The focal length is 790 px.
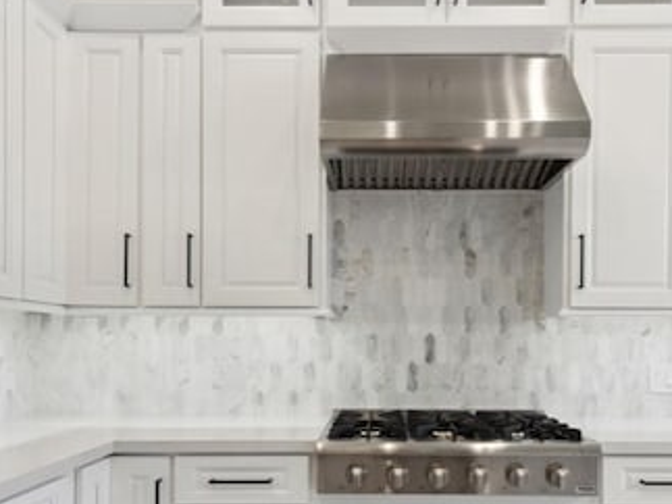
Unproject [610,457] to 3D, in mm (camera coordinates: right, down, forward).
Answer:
(894, 666, 2476)

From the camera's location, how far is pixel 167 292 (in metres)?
2.95

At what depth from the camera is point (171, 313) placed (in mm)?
2967

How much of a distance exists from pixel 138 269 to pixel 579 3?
1.87 metres

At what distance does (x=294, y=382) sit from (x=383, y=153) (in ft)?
3.44

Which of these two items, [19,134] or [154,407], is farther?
[154,407]

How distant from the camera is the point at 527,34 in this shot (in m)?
2.93

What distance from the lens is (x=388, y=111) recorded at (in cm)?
270

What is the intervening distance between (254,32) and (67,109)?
74 cm

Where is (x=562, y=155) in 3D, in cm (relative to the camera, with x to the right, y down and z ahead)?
(77, -32, 268)

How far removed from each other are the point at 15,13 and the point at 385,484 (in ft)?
6.25

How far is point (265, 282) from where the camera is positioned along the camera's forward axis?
292 cm

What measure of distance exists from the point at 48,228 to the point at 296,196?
0.87m

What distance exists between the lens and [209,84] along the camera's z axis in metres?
3.00

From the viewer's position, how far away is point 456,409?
10.3 ft

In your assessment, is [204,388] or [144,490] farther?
[204,388]

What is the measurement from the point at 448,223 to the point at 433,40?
71 cm

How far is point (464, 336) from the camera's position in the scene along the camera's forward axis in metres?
3.19

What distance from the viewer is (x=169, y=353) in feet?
10.7

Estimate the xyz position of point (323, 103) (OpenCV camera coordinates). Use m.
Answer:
(-0.04, -0.49, 2.75)
